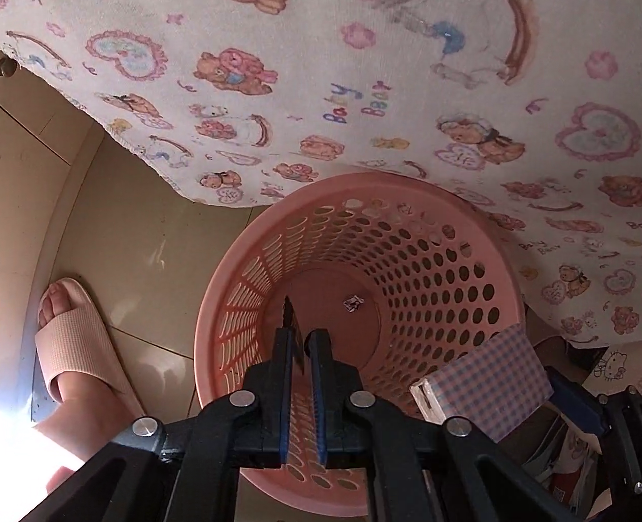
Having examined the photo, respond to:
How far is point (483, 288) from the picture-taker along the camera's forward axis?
0.245m

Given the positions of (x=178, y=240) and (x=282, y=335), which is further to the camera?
(x=178, y=240)

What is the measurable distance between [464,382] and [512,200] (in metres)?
0.108

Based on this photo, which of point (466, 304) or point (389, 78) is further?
point (466, 304)

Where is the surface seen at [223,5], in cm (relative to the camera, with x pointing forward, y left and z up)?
(6.0, 2.5, 6.9)

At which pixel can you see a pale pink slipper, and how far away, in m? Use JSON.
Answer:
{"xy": [68, 339], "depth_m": 0.268}

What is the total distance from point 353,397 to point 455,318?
24.1cm

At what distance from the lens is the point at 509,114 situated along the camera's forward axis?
0.265 ft

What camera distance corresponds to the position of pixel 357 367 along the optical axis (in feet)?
1.289

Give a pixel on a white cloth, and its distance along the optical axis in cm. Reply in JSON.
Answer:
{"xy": [350, 69], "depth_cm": 8.5}

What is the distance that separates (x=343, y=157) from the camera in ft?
0.560

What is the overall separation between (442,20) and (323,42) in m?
0.035

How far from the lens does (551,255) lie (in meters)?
0.221

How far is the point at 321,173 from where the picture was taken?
0.208 metres

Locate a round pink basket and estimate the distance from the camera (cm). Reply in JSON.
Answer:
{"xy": [408, 243], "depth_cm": 28.6}

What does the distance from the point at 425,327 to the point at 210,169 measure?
10.66 inches

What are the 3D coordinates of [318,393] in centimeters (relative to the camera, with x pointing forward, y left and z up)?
(8.7, 0.0, -3.9)

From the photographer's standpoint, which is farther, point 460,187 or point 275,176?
point 275,176

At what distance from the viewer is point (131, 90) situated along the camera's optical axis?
11.0 centimetres

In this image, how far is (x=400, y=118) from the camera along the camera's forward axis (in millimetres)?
111
